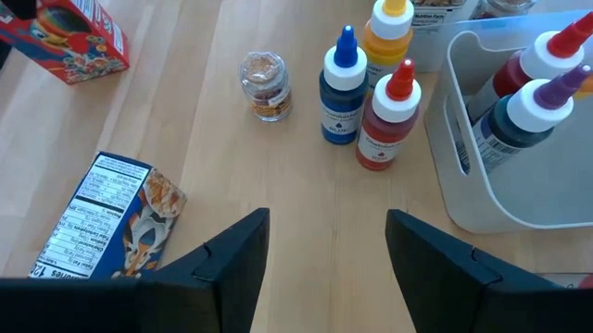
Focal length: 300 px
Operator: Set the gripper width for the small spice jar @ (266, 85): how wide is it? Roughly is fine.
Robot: 4 cm.
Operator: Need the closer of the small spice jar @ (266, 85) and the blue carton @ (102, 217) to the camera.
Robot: The blue carton.
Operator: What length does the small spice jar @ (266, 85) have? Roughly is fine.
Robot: 6 cm.
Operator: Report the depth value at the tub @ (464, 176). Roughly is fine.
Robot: 20 cm.
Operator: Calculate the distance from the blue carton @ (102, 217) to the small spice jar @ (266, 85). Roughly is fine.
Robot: 15 cm.
